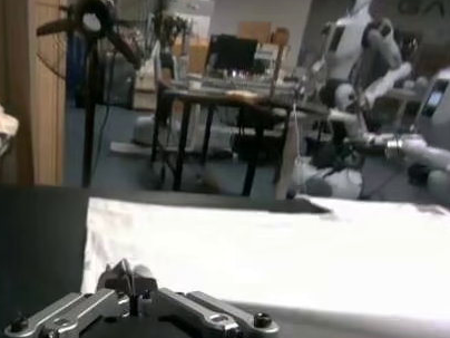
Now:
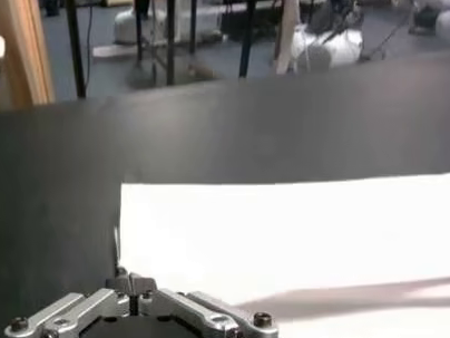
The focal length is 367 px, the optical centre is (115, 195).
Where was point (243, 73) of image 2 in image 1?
[246, 191]
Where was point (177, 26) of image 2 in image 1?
[192, 137]
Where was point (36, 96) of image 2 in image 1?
[40, 176]
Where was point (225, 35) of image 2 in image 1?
[235, 153]
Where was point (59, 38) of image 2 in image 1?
[82, 129]
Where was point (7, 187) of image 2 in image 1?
out of view
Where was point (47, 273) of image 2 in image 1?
out of view
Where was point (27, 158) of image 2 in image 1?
out of view
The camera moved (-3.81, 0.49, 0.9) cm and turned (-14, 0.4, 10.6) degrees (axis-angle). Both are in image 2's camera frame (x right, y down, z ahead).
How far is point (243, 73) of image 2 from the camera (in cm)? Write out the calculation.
In image 1: (246, 191)
Lens distortion: small
Corrected for the turn = (246, 191) rotated by (14, -0.4, -10.6) degrees = (237, 75)
Parallax in x = 237 - 243 = -6 px, too small to triangulate
Estimated depth ~ 237.1 cm
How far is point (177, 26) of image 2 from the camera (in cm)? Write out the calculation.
In image 1: (192, 137)
Lens distortion: small
Corrected for the turn = (192, 137) rotated by (14, -0.4, -10.6) degrees = (174, 26)
Parallax in x = 174 - 177 = -3 px, too small to triangulate
Estimated depth ~ 351.2 cm
